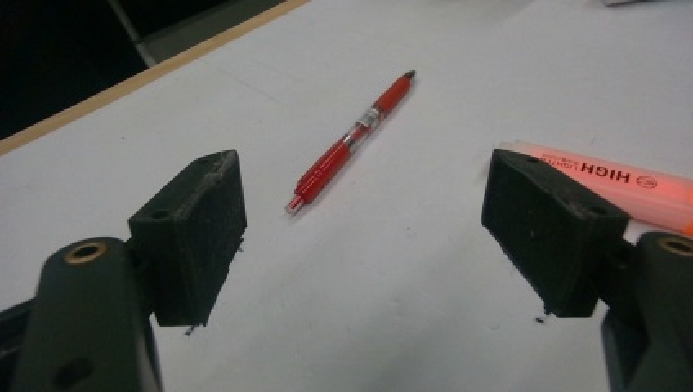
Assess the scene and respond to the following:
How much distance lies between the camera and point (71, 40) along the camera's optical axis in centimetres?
119.4

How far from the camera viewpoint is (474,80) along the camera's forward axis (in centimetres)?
25.6

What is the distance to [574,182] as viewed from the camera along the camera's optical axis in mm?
86

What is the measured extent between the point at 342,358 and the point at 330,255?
5.0 cm

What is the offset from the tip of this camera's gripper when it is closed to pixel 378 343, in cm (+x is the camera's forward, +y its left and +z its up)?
(3.6, -0.8, -6.4)

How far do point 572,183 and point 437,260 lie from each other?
0.085 metres

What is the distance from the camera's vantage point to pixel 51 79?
1.258 meters

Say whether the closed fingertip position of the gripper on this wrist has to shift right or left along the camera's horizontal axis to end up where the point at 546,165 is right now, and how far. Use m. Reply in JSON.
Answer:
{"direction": "right", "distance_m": 0.049}

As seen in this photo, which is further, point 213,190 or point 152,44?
point 152,44

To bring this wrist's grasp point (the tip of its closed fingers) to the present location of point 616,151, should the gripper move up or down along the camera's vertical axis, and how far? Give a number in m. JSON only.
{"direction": "up", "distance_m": 0.020}

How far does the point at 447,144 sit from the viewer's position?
216 millimetres

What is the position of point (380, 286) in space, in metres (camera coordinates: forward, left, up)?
(0.160, -0.015, -0.041)

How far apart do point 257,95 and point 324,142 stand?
4.10 inches

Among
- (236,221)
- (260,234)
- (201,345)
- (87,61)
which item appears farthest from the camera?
(87,61)

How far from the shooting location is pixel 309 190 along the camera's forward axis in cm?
20.1

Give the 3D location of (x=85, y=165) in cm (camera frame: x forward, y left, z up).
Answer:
(28.4, 21.1, 2.5)

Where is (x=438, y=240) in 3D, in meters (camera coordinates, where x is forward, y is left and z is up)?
(0.171, -0.044, -0.021)

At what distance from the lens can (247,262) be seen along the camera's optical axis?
0.606 ft

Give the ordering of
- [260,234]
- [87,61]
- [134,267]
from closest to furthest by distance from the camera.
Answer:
[134,267] → [260,234] → [87,61]

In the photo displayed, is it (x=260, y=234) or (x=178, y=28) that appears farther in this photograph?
(x=178, y=28)

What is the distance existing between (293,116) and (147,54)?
1.472 m

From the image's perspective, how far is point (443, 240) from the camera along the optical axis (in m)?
0.170

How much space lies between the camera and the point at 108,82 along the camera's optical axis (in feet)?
4.361

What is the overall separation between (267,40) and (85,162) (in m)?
0.219

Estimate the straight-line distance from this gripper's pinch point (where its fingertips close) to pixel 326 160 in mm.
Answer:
108

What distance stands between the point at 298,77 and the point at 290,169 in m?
0.124

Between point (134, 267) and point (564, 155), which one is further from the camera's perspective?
point (564, 155)
